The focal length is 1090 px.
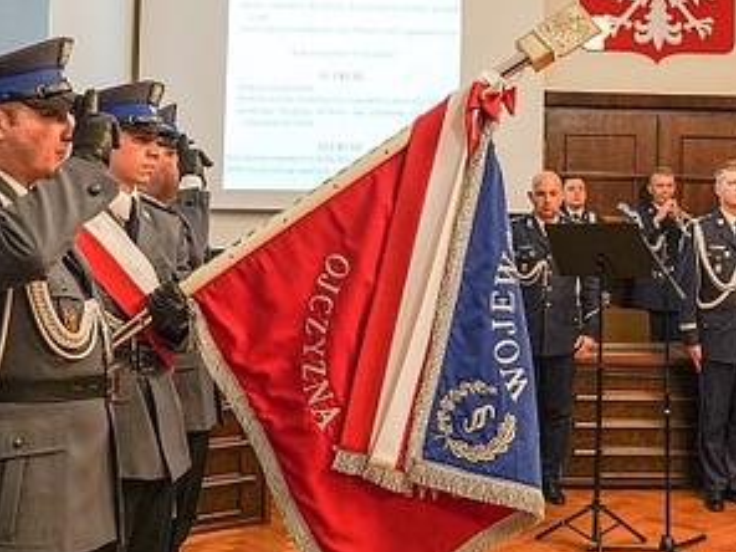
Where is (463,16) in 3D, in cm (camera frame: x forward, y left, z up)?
(712, -64, 173)

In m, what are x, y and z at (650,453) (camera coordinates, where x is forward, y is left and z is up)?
(5.53, -1.41, -0.88)

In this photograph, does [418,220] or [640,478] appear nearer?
[418,220]

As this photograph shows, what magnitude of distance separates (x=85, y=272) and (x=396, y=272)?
58 cm

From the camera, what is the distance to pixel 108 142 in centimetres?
181

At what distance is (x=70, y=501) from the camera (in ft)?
5.97

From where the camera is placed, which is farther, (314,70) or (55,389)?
(314,70)

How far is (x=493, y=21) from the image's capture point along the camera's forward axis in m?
7.14

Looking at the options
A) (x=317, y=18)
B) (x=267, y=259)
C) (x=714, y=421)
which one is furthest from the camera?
(x=317, y=18)

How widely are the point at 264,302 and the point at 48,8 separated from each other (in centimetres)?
299

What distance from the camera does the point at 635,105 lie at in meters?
7.34

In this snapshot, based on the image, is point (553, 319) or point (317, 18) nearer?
point (553, 319)

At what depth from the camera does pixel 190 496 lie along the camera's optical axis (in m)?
3.17

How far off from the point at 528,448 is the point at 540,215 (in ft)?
12.2

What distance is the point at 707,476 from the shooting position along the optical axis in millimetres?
5266

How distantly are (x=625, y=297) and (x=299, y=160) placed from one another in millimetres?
2269

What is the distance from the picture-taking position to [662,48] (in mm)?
7399

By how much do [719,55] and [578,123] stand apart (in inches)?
43.9

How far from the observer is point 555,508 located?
5.21 m

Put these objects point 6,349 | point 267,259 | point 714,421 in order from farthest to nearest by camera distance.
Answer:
point 714,421 → point 267,259 → point 6,349

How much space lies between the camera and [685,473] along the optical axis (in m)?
5.56

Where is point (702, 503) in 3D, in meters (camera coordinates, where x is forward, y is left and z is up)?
(5.30, -1.60, -1.08)

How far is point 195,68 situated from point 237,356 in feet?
17.2
